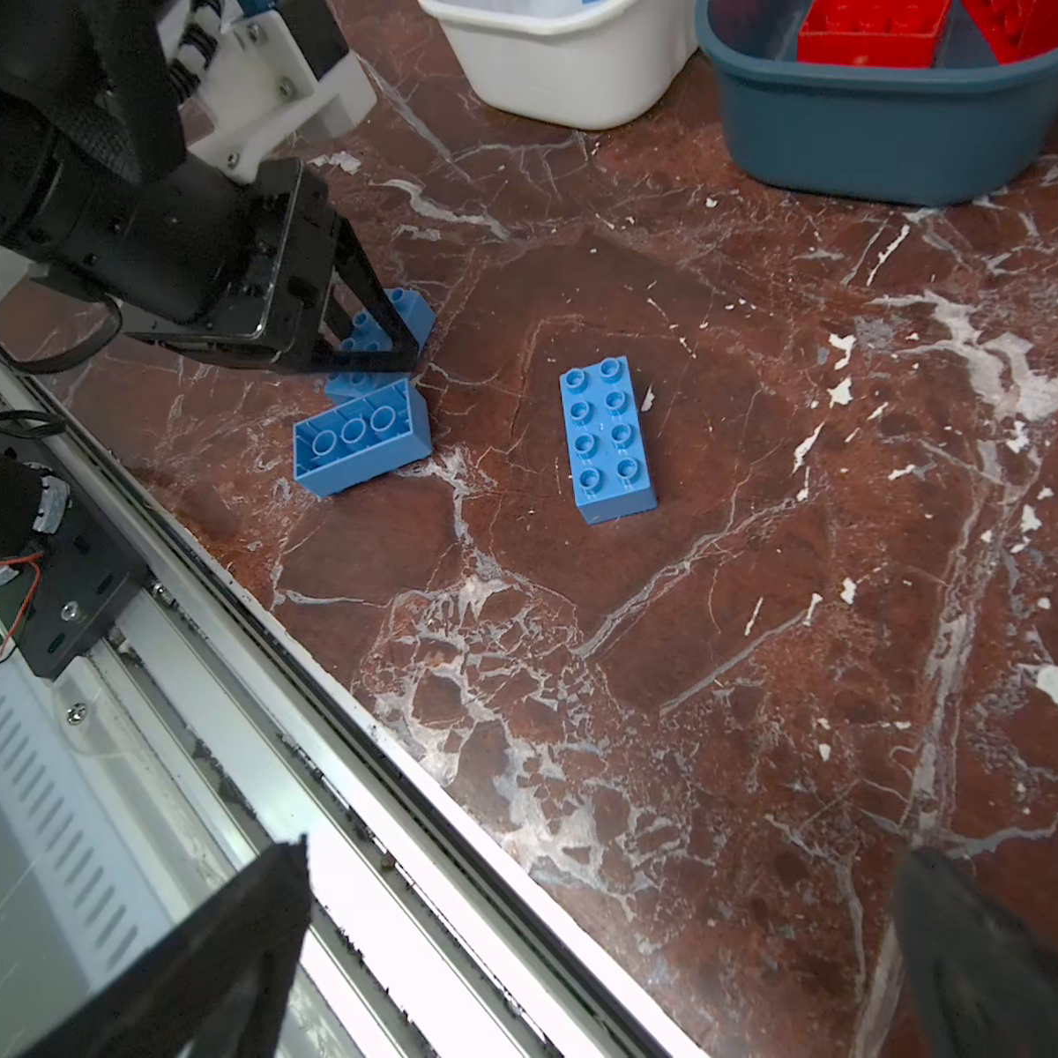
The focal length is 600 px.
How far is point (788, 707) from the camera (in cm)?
21.5
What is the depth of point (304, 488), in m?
0.315
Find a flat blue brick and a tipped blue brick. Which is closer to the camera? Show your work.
Flat blue brick: at (608, 439), depth ≈ 25.3 cm
Tipped blue brick: at (361, 437), depth ≈ 28.8 cm
Compare the depths: 25.3 < 28.8
Closer to the camera: flat blue brick
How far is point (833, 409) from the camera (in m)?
0.252
